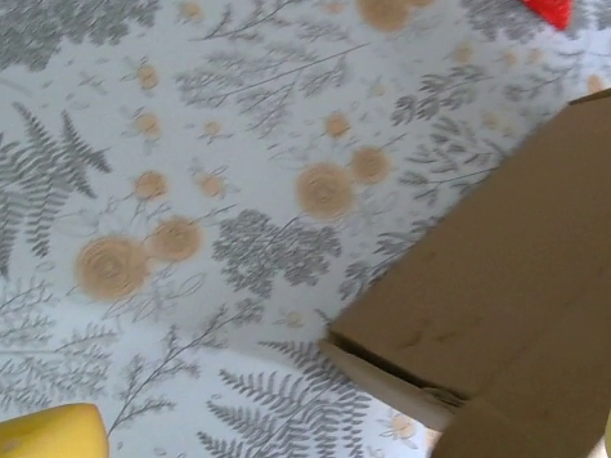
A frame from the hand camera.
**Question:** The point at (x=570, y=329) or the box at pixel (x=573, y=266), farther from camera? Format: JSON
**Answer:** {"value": "box at pixel (x=573, y=266)"}

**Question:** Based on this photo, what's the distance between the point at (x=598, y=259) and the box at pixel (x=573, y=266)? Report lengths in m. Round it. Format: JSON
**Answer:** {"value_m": 0.01}

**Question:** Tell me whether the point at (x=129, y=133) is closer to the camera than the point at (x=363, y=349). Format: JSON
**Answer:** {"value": false}

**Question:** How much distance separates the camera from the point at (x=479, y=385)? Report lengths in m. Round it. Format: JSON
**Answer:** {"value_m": 0.18}

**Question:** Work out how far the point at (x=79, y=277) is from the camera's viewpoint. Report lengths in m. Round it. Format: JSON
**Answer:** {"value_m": 0.31}

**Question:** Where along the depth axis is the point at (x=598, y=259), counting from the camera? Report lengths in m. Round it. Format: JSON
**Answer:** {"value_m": 0.20}

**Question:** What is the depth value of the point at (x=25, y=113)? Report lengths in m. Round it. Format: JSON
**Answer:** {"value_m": 0.33}

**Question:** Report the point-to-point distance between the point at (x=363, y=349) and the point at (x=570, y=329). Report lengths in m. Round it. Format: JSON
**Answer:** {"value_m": 0.12}

